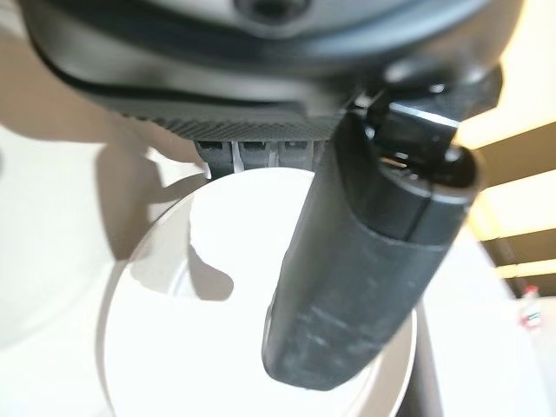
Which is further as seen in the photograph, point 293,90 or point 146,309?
point 146,309

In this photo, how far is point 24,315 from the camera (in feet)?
0.382

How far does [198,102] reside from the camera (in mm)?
55

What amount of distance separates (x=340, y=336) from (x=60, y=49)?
87 mm

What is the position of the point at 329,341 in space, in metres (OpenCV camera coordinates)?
(0.011, 0.035, 0.076)

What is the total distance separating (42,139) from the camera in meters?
0.137

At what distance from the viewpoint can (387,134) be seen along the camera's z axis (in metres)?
0.055

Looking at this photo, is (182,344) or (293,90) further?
(182,344)

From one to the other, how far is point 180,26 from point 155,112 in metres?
0.025

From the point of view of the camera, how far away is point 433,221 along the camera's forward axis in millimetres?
51

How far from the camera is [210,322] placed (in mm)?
152

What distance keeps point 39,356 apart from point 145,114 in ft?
0.419

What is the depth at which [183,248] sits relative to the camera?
0.461 feet

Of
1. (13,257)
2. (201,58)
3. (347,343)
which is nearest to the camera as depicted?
(201,58)

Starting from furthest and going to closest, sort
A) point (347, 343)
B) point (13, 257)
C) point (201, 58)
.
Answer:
point (13, 257) → point (347, 343) → point (201, 58)

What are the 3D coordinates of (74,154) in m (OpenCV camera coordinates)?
(-0.117, -0.036, 0.143)

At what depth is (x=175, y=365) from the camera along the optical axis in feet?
0.447

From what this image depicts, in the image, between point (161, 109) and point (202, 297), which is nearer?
point (161, 109)

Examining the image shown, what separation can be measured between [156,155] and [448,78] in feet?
0.562

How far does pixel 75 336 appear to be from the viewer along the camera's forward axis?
0.125 meters

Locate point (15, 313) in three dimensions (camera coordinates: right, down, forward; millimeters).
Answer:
(-121, 41, 114)

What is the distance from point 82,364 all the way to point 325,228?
139mm

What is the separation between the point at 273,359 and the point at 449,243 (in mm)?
69
